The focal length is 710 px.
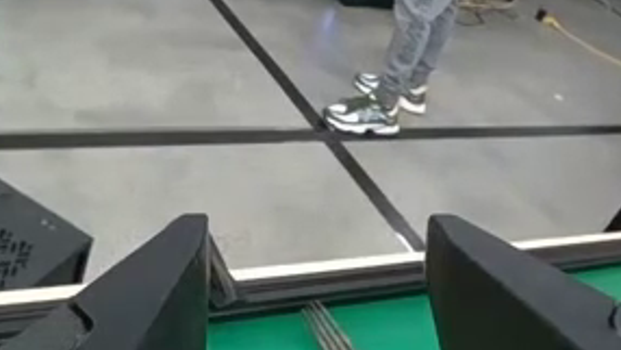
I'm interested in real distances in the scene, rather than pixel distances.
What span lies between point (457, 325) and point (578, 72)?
154.56 inches

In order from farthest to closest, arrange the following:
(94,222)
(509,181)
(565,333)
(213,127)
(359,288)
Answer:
(509,181) → (213,127) → (94,222) → (359,288) → (565,333)

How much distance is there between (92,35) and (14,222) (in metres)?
1.743

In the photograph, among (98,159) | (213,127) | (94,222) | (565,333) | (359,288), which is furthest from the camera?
(213,127)

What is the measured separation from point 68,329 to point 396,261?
505mm

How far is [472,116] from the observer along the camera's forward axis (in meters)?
2.908

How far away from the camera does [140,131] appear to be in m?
2.069

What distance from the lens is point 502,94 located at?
320.2 centimetres

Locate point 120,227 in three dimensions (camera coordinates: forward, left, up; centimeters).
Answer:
(172.3, 47.2, -12.8)

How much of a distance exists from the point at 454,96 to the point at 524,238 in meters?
0.889

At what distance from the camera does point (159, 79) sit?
2338 mm

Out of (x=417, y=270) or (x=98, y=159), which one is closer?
(x=417, y=270)

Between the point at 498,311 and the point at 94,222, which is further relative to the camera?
the point at 94,222

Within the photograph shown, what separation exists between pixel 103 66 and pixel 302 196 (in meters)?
0.826

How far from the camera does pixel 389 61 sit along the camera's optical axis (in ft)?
8.018

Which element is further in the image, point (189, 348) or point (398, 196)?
point (398, 196)

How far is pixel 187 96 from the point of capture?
2318 millimetres

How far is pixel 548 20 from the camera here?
4.348m

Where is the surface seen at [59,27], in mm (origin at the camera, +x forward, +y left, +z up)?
(2405, 892, 524)

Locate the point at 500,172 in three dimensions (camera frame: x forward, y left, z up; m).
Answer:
(2.602, -0.678, 0.012)

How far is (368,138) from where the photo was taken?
2478mm

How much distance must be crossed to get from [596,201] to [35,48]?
80.76 inches

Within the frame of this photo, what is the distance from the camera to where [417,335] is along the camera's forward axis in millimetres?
526
